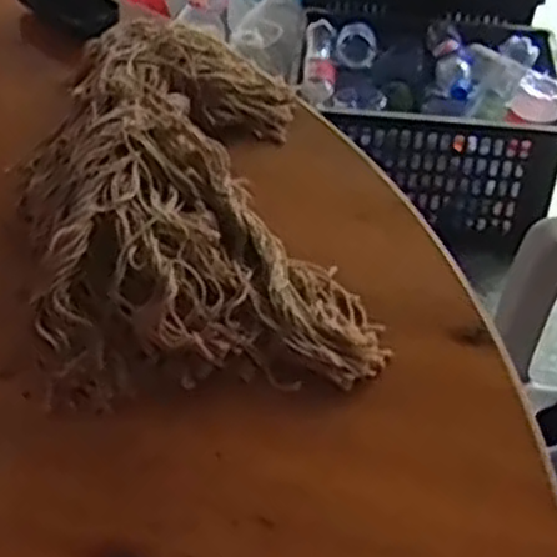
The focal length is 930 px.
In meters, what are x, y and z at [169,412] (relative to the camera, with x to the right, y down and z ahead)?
(-0.061, 0.075, 0.531)

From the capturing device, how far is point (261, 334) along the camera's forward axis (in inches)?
21.84

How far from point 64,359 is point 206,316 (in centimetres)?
8.5

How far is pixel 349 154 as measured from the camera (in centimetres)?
70.2

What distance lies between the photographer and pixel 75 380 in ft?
1.760

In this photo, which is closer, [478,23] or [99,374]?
[99,374]

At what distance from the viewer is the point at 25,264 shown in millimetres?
596

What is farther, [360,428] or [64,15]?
[64,15]

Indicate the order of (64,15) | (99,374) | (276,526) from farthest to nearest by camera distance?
(64,15)
(99,374)
(276,526)

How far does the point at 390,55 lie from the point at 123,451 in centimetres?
124.6

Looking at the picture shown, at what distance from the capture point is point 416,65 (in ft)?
5.536

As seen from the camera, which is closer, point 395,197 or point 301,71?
point 395,197

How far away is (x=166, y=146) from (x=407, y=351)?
0.224 metres

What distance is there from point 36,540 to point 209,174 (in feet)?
0.876

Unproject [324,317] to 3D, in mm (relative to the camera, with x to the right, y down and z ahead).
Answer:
(28, 23, 564)

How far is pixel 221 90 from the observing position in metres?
0.720

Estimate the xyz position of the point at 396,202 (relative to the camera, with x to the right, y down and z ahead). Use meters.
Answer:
(0.085, -0.055, 0.666)

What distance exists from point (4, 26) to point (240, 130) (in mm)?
277

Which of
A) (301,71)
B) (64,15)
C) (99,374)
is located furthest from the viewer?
(301,71)

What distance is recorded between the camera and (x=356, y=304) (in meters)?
0.585

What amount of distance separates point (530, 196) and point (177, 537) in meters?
1.294

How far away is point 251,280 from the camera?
22.63 inches

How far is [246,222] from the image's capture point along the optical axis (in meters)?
0.606
